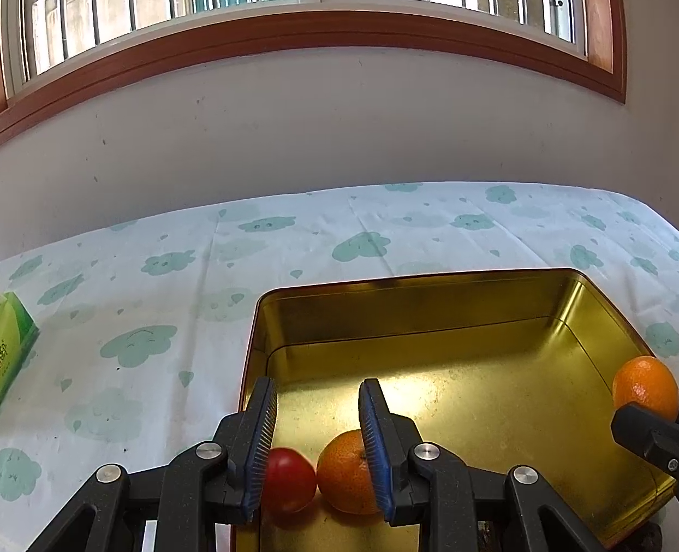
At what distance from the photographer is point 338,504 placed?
12.2 centimetres

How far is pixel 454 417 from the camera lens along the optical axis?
0.576ft

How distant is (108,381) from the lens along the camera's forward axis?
195 mm

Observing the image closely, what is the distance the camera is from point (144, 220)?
0.421 meters

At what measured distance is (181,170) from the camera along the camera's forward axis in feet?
1.726

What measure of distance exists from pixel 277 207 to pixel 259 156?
176 mm

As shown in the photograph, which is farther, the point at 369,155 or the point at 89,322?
the point at 369,155

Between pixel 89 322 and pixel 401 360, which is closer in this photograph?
pixel 401 360

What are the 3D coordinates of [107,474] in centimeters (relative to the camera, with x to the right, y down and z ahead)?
(-5.6, 4.7, 5.6)

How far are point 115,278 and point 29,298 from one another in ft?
0.473

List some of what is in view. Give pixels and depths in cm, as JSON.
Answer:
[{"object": "red fruit", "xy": [290, 479], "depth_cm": 12.1}, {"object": "gold tin tray", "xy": [422, 313], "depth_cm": 22.1}]

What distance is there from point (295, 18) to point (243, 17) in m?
0.083

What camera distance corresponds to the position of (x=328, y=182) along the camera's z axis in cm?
58.8

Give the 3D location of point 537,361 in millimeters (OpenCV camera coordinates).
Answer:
(143, 58, 205)

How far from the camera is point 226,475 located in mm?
70

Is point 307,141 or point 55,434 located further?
point 307,141

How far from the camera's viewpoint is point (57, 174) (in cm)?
46.2

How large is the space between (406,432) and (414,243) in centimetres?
27.6
